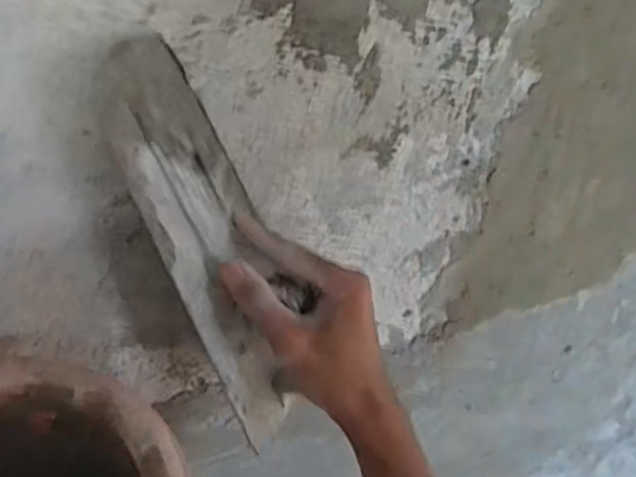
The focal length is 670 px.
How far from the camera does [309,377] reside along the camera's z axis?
15.78 inches

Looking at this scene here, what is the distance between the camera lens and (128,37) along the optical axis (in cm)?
34.2

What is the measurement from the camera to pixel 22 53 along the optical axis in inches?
12.89

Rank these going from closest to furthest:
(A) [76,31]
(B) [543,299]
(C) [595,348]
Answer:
(A) [76,31]
(B) [543,299]
(C) [595,348]

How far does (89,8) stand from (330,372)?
0.779ft

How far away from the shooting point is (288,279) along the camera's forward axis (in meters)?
0.425

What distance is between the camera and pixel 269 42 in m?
0.381

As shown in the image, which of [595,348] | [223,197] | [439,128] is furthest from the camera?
[595,348]

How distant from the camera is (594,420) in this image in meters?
0.913

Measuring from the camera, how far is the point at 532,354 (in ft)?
2.409

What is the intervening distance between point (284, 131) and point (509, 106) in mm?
177

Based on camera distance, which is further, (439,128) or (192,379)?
(192,379)

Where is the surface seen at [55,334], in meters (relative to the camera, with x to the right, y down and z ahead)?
(-0.173, 0.063, 0.443)

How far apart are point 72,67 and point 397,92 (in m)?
0.204

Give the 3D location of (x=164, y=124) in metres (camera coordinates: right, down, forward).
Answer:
(-0.082, -0.061, 0.360)

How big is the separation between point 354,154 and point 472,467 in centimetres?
52.4

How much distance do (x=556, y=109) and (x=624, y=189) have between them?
0.156 metres

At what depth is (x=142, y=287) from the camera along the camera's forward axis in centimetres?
44.9

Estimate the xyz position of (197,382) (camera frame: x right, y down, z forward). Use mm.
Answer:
(-95, 113, 529)

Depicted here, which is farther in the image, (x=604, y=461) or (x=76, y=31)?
(x=604, y=461)

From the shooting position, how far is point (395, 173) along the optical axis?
48.5 centimetres

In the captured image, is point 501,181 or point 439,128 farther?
point 501,181

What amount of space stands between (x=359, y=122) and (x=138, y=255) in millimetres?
168
